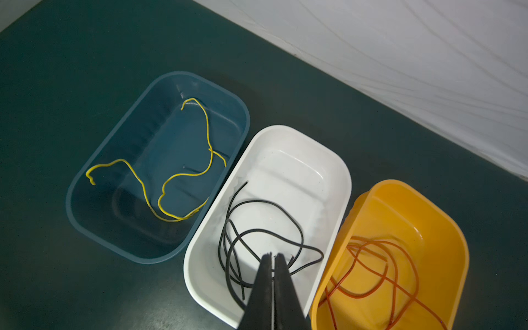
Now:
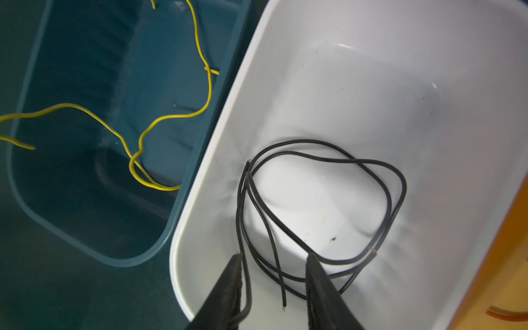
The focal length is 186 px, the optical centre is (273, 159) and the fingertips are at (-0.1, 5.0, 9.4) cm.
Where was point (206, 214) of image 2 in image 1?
[202, 237]
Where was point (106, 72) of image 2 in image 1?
[142, 140]
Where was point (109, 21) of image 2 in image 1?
[155, 114]
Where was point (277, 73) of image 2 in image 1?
[252, 161]
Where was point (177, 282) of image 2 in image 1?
[189, 277]
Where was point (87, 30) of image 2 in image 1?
[144, 119]
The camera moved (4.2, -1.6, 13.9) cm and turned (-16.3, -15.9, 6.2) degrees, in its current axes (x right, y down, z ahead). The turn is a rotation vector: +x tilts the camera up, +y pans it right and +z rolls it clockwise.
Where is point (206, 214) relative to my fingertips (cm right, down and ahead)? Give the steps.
Match in image 1: (202, 237)
Lens distortion: small
With the camera's turn undone = (202, 237) rotated by (16.3, 15.9, -6.2) degrees = (265, 181)
Parallax in x = 265 - 206 = 59 px
Pixels from centre = 265 - 273 = -8 px
Depth = (focal length · move right - pixels from centre · move ahead) / parallax = (186 · 4.2 - (-8) · 13.9) / 59 = (781.2 - (-111.2)) / 59 = 892.4 / 59 = 15.1 cm
Right of the camera ≈ -5.5 cm
Down from the camera ≈ 4.3 cm
From the fingertips = (right, down, depth) - fingertips = (-5.5, 4.3, 15.1) - (-0.1, 5.0, 9.4) = (-5.4, -0.7, 5.7) cm
Is that point where the fingertips would close? no
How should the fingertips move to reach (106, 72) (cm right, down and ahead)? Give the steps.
Match in image 1: (142, 140)
Lens distortion: small
With the camera's turn undone = (142, 140) rotated by (16.3, 15.9, -6.2) degrees = (199, 101)
Parallax in x = 199 - 106 = 93 px
Pixels from centre = 199 - 273 = -74 px
Depth = (focal length · move right - pixels from centre · move ahead) / parallax = (186 · 4.2 - (-74) · 13.9) / 93 = (781.2 - (-1028.6)) / 93 = 1809.8 / 93 = 19.5 cm
Right of the camera ≈ -17.7 cm
Down from the camera ≈ -8.6 cm
From the fingertips = (right, down, depth) - fingertips = (-17.7, -8.6, 19.5) - (-0.1, 5.0, 9.4) = (-17.6, -13.6, 10.1) cm
Is that point where the fingertips would close? no
